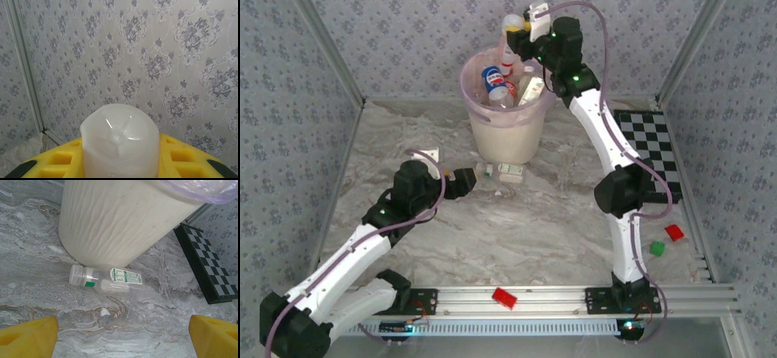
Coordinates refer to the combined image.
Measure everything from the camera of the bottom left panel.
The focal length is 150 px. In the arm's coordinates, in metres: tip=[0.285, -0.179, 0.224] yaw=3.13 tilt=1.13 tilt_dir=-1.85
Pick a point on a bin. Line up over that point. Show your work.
Bin: at (119, 228)
Where the gripper would land: (62, 352)
Offset right in the image ~ 0.021 m
Offset up in the image ~ 0.160 m
Image right, in the arm's axes = (cos(yaw), sin(yaw)) = (cos(3.13), sin(3.13)) = (-1.000, 0.012)
Image up, in the arm's axes = (-sin(yaw), cos(yaw)) = (-0.012, -1.000)
Move = offset right * image right + offset up * image up = 0.021 * (-1.000, 0.012) + 0.160 * (-0.012, -1.000) = (-0.023, -0.160) m
Goal = tip + move = (0.285, -0.179) + (-0.023, -0.160) = (0.262, -0.339) m
Length of the move = sqrt((-0.023)**2 + (-0.160)**2) = 0.162 m
Lined up to begin with (within 0.02 m)? 0.162 >= 0.02, so no
